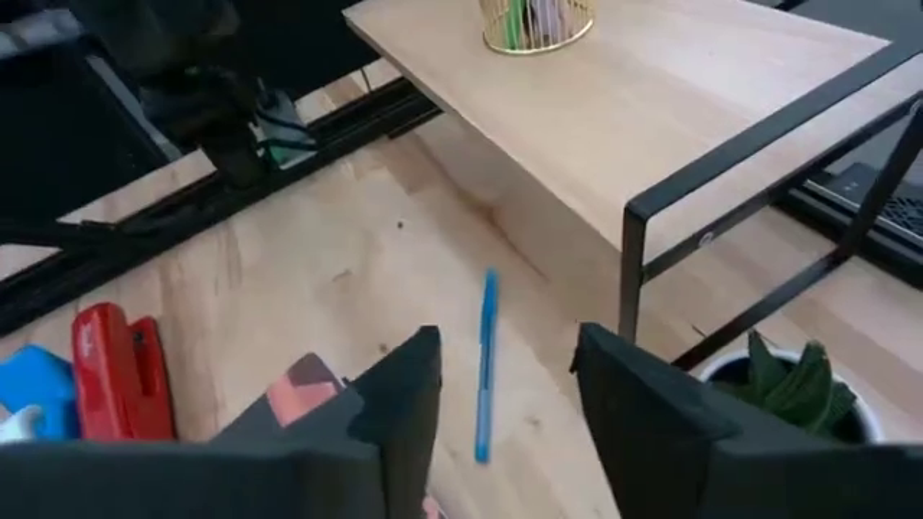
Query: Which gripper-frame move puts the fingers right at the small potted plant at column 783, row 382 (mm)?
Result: right 131, down 66, forward 77
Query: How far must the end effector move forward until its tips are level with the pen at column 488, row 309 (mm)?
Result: 237
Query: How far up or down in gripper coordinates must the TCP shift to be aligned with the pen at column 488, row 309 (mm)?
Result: down 109
